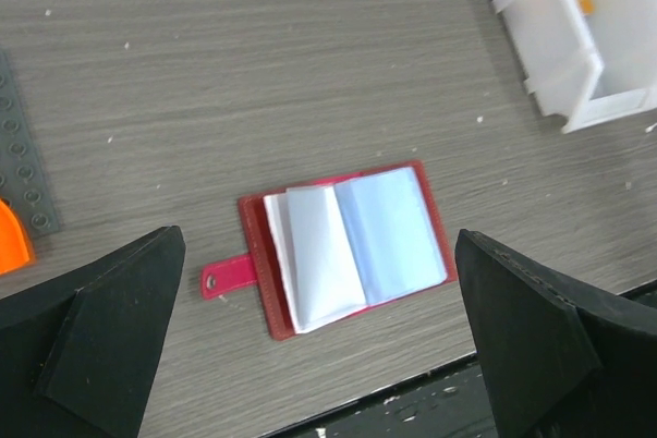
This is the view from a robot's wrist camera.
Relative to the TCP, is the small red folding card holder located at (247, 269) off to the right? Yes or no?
no
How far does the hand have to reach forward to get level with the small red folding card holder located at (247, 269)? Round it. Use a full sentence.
Only counting the approach direction, the small red folding card holder located at (247, 269) is forward of the fingertip plane by 8cm.
